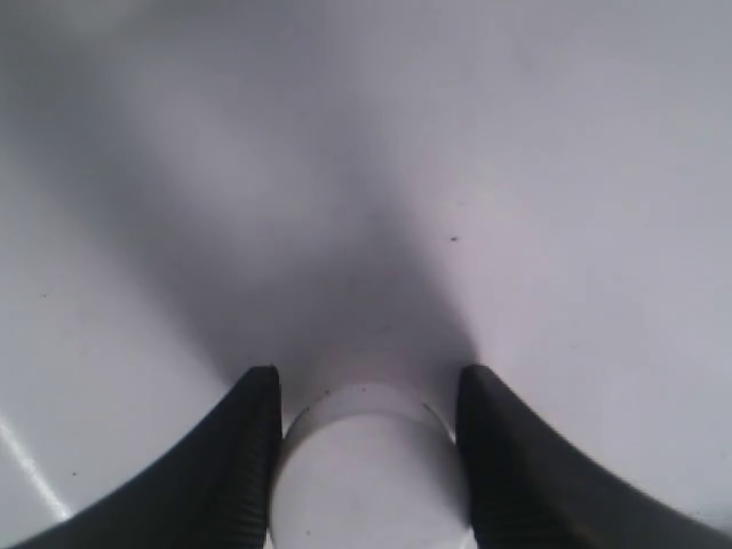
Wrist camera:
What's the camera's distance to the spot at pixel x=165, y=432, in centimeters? 14.1
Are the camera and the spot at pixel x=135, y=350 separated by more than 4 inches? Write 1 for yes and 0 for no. 1
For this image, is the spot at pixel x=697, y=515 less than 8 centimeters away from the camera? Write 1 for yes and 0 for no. 0
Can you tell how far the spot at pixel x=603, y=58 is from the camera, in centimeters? 11.4
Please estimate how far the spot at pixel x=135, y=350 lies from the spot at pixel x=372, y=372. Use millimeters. 57
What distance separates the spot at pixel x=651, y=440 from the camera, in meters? 0.130
